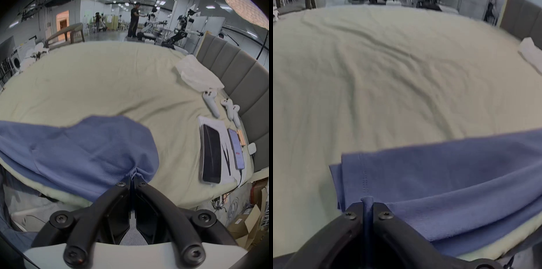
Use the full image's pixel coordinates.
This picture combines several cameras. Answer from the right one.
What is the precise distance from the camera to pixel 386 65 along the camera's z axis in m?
0.31

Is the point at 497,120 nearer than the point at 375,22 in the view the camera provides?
Yes

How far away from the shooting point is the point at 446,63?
364 millimetres

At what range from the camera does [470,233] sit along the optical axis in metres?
0.14

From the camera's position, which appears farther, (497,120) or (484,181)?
(497,120)

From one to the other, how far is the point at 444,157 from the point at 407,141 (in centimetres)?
5.3

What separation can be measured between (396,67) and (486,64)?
293 millimetres

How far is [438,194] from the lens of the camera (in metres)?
0.15

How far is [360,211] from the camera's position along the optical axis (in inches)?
3.57

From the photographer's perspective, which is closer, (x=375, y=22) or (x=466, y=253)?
(x=466, y=253)

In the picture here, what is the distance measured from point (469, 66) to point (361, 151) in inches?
13.97

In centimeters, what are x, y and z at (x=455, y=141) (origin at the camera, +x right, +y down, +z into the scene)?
(5.6, 0.9, 18.8)

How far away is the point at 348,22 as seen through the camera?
47.6 cm

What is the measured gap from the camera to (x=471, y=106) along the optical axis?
0.28 meters

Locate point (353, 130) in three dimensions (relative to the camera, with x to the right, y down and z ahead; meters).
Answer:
(-0.067, -0.005, 0.198)

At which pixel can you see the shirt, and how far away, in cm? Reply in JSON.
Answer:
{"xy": [464, 180], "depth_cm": 16.9}

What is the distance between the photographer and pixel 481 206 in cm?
14.5

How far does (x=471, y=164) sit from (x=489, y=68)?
0.36 m
